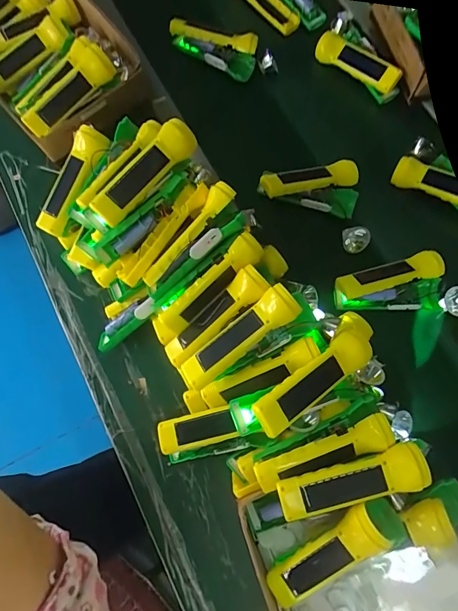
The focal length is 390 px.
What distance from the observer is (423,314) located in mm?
622

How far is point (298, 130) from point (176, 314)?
2.390 ft

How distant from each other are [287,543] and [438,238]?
1.951ft

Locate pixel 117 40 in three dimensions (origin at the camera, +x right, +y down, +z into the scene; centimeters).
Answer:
(-25.2, -60.0, 88.1)

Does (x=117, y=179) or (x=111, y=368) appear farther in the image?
(x=111, y=368)

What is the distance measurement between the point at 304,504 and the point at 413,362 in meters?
0.296

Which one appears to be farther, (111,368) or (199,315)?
(111,368)

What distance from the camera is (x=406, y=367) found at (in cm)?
60.0

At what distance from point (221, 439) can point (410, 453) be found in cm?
22.4

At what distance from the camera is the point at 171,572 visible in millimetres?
524

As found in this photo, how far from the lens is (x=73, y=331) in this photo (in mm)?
619

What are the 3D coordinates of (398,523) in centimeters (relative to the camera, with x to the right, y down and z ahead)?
(19.5, 25.1, 44.8)

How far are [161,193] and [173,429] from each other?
0.320 metres

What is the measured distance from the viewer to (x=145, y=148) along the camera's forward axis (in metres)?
0.544

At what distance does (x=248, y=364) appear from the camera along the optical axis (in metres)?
0.507

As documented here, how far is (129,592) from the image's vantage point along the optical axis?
723 millimetres

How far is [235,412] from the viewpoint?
0.459 metres

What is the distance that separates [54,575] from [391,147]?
0.904m

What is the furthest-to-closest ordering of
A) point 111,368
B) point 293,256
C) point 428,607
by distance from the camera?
point 293,256 > point 111,368 > point 428,607

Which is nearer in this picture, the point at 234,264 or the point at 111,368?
the point at 234,264

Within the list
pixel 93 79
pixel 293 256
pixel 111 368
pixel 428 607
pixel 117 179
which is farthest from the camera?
pixel 293 256

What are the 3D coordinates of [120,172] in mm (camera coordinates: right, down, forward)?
(-148, -181, 533)

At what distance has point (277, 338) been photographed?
19.10 inches
